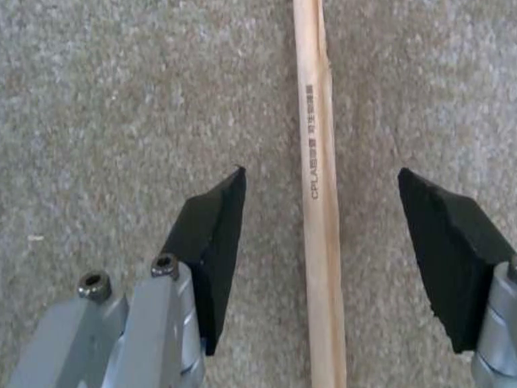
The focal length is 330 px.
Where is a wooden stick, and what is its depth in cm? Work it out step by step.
Position in the image: (316, 122)
Endpoints: (302, 181), (336, 179)
Span in pixels = √((336 - 302)² + (181 - 179)²) = 34 px
Real span ≈ 1.4 cm
Distance from the camera = focal length × real span / span in pixels = 330 × 1.4 / 34 = 13.6 cm
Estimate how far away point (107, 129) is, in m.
0.148
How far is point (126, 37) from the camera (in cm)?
15.0
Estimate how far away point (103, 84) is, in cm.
14.9
